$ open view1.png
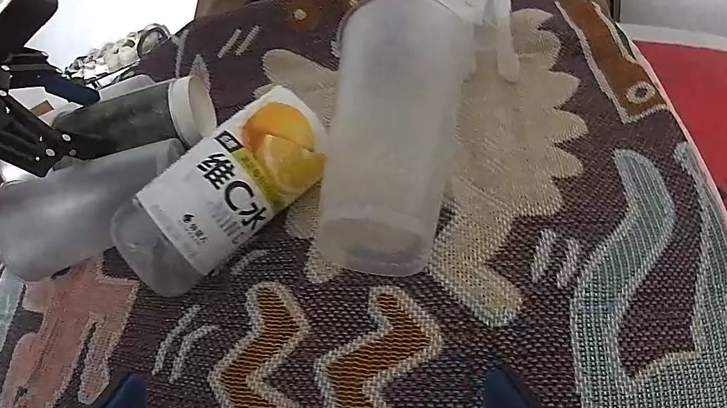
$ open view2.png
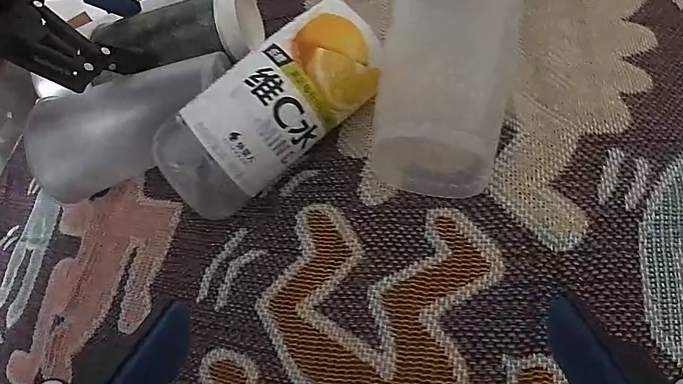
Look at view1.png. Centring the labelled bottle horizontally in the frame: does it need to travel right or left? right
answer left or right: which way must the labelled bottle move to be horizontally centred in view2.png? right
